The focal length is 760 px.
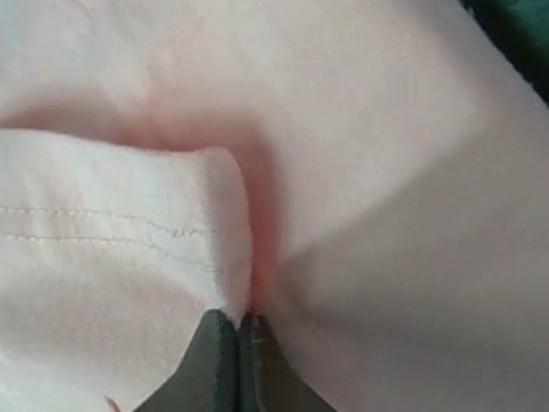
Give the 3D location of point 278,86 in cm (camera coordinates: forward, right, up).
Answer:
(13.8, 0.1, 2.1)

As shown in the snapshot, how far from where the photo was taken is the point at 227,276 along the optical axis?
149mm

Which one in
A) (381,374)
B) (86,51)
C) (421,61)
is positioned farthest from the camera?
(86,51)

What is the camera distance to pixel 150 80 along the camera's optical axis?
6.14 inches

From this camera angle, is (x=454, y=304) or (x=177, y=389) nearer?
(x=177, y=389)

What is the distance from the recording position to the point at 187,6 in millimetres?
146

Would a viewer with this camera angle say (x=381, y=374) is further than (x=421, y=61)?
Yes

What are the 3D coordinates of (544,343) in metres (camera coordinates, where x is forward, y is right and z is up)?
(0.124, 0.044, -0.022)

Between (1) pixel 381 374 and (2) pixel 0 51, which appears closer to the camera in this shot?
(1) pixel 381 374

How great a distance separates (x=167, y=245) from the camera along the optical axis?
0.507ft

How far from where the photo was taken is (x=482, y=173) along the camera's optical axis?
0.399ft

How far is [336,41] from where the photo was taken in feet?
0.42

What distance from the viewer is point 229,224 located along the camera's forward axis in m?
0.15

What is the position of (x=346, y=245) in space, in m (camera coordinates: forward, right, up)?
(0.139, 0.013, -0.007)

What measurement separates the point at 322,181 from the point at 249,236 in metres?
0.02

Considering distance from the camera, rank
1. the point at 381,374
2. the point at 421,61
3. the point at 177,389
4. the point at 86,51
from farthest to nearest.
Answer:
the point at 86,51
the point at 381,374
the point at 421,61
the point at 177,389

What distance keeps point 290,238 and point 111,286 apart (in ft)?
0.15

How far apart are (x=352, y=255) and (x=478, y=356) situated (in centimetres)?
2.8

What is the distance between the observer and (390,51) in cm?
12.4

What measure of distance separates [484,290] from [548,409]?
0.02 metres

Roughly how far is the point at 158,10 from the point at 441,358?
85mm

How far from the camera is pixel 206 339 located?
0.12 m

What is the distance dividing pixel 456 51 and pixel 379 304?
0.153 feet
